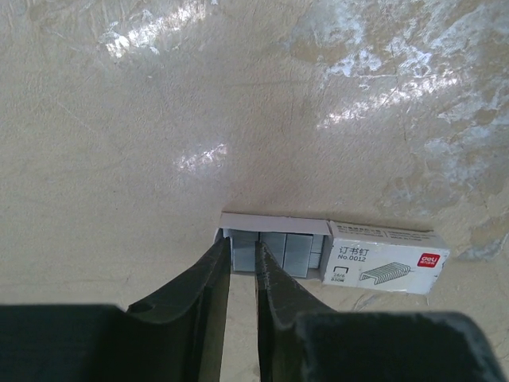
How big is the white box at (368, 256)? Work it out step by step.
Actual size ≈ 5.6 cm
Edge pixels: (324, 252), (443, 264)
Apparent size = √((443 - 324)² + (264 - 252)²) = 120 px
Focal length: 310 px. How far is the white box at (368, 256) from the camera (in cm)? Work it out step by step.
Depth = focal length · actual size / apparent size = 310 · 5.6 / 120 = 14.5 cm
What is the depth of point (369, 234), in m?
0.15
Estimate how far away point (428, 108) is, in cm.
12.7
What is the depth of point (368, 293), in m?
0.18
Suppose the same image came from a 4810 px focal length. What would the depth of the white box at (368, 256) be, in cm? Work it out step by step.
Depth = focal length · actual size / apparent size = 4810 · 5.6 / 120 = 224.5 cm
